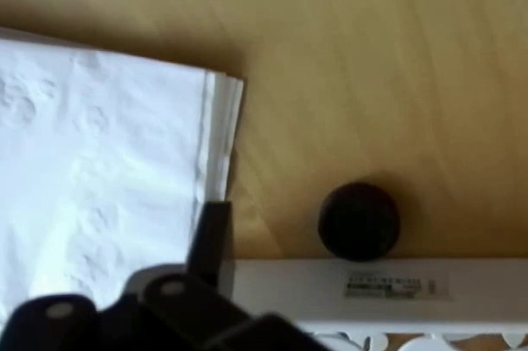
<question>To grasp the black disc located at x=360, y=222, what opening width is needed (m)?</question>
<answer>about 0.031 meters</answer>
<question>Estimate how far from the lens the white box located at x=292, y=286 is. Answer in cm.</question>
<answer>about 24.1 centimeters</answer>
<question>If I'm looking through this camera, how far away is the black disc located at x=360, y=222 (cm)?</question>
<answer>about 23.5 centimeters</answer>
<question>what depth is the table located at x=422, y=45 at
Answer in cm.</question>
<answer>about 21.1 centimeters</answer>
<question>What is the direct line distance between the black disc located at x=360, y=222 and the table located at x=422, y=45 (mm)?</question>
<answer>about 69 millimeters</answer>
